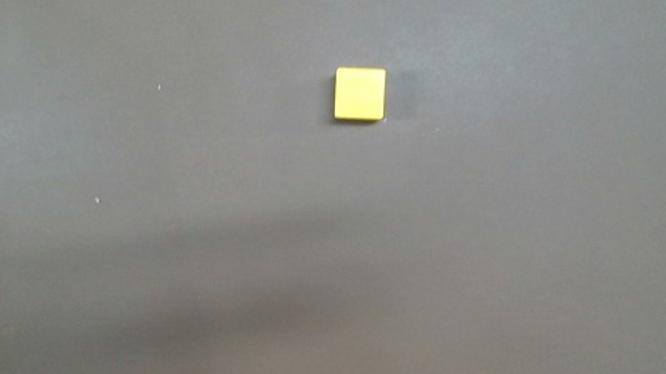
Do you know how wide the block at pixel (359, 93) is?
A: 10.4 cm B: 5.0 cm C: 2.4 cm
B
